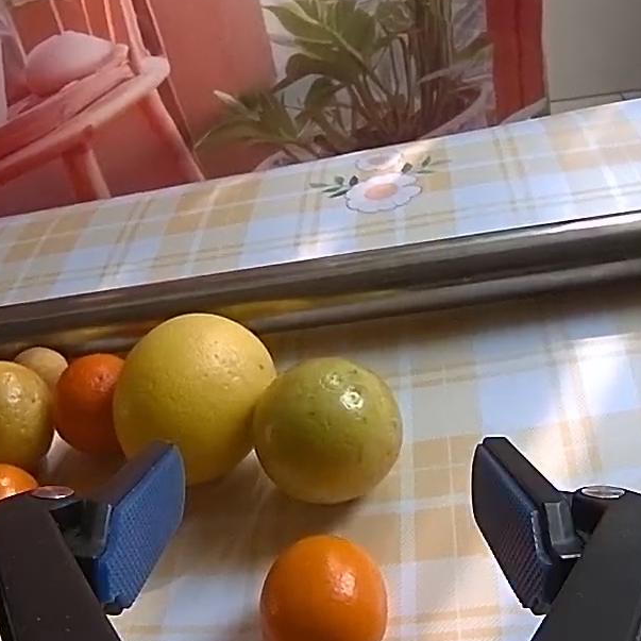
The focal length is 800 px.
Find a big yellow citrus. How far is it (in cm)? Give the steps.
Position in the image: (195, 395)
Opposite edges: (123, 367), (252, 418)
Apparent span = √((252 − 123)² + (418 − 367)²) = 139 px
True span ≈ 4.7 cm
Depth = focal length × true span / apparent span = 800 × 4.7 / 139 = 27.1 cm
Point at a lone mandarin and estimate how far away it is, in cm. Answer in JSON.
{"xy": [324, 603], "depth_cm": 19.7}
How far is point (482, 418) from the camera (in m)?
0.27
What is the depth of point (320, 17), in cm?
81.4
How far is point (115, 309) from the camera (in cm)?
32.7
